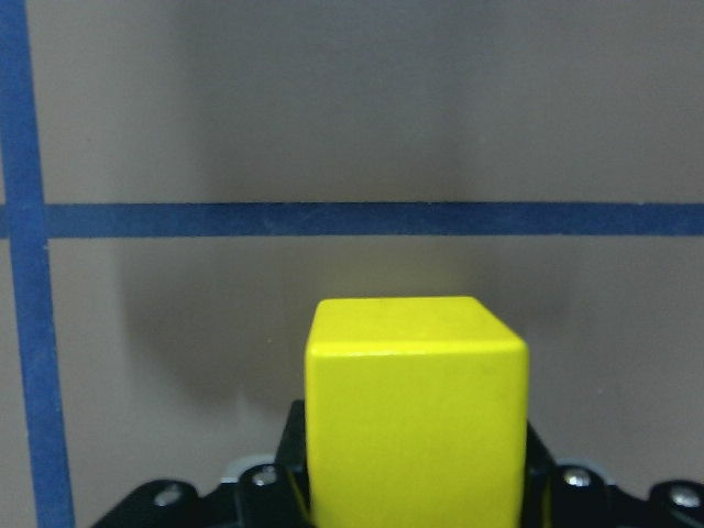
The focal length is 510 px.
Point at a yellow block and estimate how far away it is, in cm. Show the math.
Pixel: (416, 382)
Opposite edges: (306, 412), (526, 412)
Size in pixels = 526 - 306 = 220 px
Actual size ≈ 4.8 cm
Distance = focal length · actual size / size in pixels = 510 · 4.8 / 220 = 11.1 cm
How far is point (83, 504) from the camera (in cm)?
16.0
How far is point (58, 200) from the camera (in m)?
0.15
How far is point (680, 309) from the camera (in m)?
0.16
